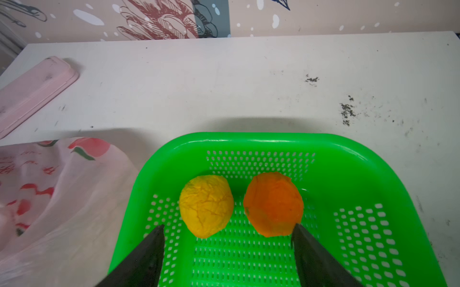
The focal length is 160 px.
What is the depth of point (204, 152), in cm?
19.7
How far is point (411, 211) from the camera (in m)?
0.14
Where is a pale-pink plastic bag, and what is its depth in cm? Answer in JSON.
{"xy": [62, 211], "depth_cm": 14.7}
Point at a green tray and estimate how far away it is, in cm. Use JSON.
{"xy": [361, 186], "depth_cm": 17.5}
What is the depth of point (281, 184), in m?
0.18
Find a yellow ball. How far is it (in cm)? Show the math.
Pixel: (206, 206)
Edges: (181, 214), (232, 196)
Size in the image = sqrt((232 - 181)^2 + (214 - 196)^2) = 54 px
Actual size: about 6.4 cm
Depth = focal length * actual size / size in the image = 160 * 6.4 / 54 = 19.0 cm
